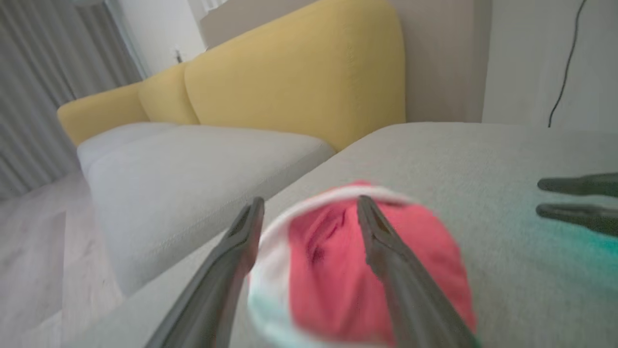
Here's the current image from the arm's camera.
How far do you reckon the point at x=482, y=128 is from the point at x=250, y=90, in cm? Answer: 76.1 centimetres
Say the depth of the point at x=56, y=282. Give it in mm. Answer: 897 millimetres
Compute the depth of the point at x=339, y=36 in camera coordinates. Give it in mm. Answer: 568 millimetres
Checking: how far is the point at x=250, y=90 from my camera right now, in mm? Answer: 899 millimetres
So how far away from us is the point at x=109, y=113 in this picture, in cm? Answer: 203.1 centimetres
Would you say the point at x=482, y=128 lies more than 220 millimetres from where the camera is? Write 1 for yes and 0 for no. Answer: 1
